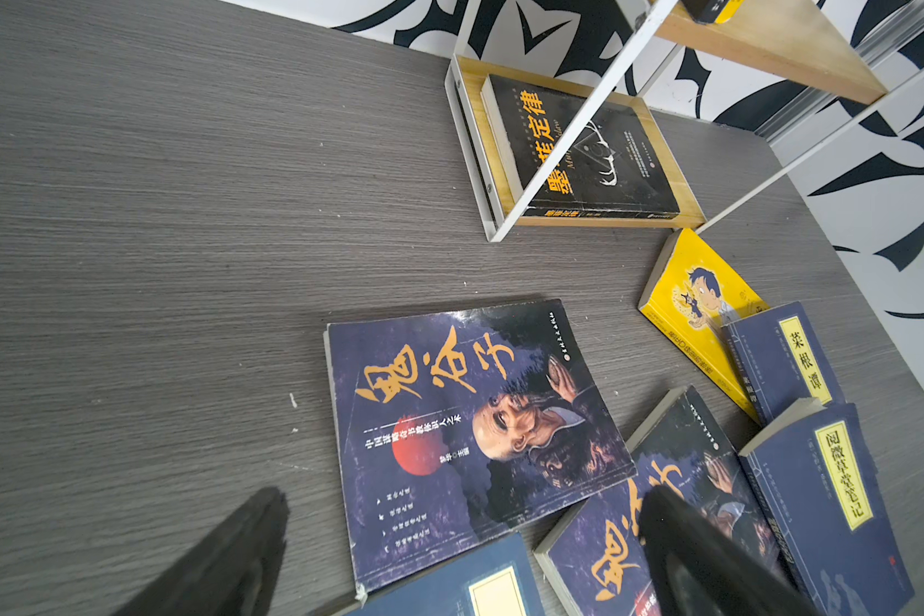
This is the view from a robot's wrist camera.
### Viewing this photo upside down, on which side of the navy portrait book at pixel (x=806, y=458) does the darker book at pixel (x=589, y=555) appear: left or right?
right

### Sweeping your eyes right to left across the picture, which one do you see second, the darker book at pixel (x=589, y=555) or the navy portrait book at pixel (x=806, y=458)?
the darker book

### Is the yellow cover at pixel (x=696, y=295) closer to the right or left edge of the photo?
right

